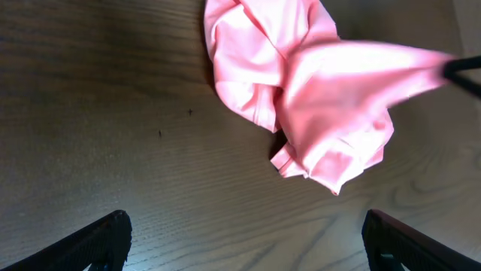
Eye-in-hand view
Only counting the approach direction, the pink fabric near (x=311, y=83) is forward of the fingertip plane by 19 centimeters.
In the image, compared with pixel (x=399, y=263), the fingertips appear higher.
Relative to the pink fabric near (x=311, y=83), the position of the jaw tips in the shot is lower.
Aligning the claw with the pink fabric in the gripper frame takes 8 centimeters right and 1 centimeter up.
